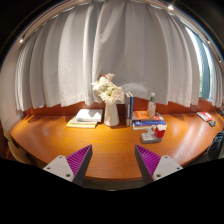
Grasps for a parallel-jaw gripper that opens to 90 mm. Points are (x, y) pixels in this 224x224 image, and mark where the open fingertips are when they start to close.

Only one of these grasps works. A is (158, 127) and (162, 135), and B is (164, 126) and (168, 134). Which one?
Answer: A

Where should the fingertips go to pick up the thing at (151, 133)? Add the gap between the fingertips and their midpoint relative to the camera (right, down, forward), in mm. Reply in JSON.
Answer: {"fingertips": [[153, 128], [166, 130]], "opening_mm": 86, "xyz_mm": [299, 110, 481]}

